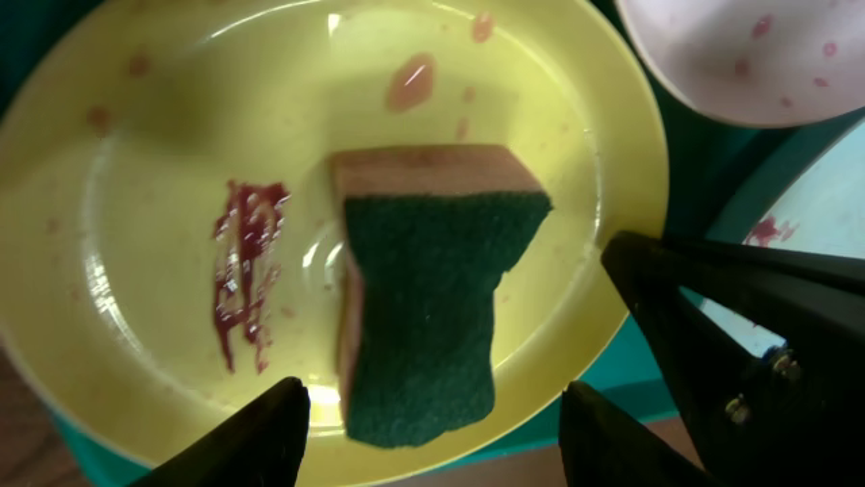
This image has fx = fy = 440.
are my fingertips right of the yellow-green plate at (193,94)? Return JSON.
Answer:
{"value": true}
On screen, must the yellow-green plate at (193,94) move down or up to reach the sponge? Return JSON.
Answer:
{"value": "down"}
Is the sponge positioned on the right or on the left of the yellow-green plate at (193,94), as seen in the image? Return JSON.
Answer:
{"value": "right"}
Would advancing the gripper 7.5 centimeters along its pointing direction carry the fingertips beyond the point level with the yellow-green plate at (193,94)? Return JSON.
Answer:
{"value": true}
